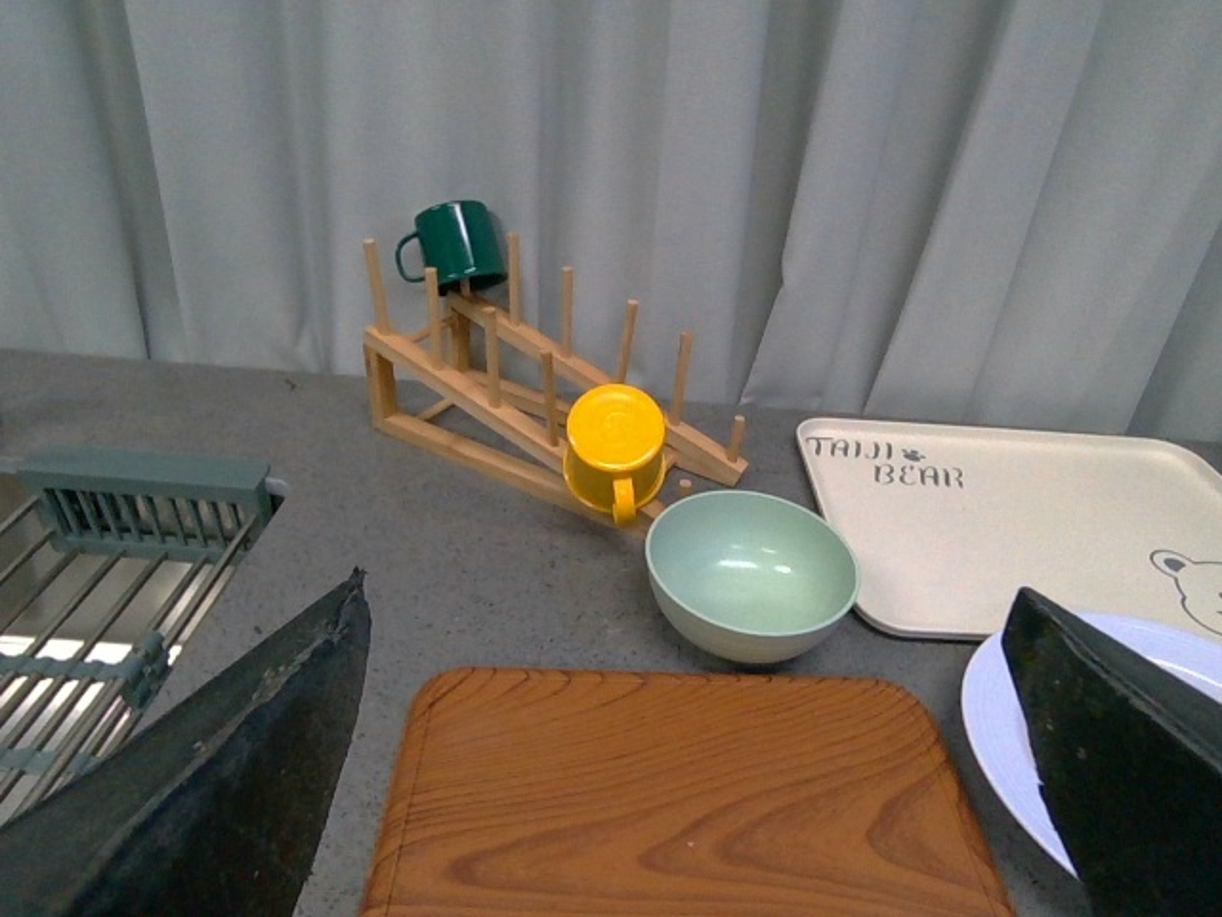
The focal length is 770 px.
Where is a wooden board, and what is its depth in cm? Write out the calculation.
Position in the image: (554, 791)
Edge pixels: (390, 792), (963, 792)
Size in pixels = 963 - 390 = 573 px
Real size ≈ 30.4 cm
Depth = focal length · real size / size in pixels = 770 · 30.4 / 573 = 40.9 cm
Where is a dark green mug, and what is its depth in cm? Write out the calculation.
Position in the image: (455, 230)
Edge pixels: (435, 207), (455, 285)
Size in pixels = √((455 - 435)² + (285 - 207)²) = 81 px
Real size ≈ 7.0 cm
Depth = focal length · real size / size in pixels = 770 · 7.0 / 81 = 66.5 cm
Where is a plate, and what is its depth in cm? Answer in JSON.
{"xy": [1012, 784], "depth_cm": 38.9}
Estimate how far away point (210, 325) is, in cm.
76.1
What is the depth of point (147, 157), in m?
0.686
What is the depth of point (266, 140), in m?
0.667
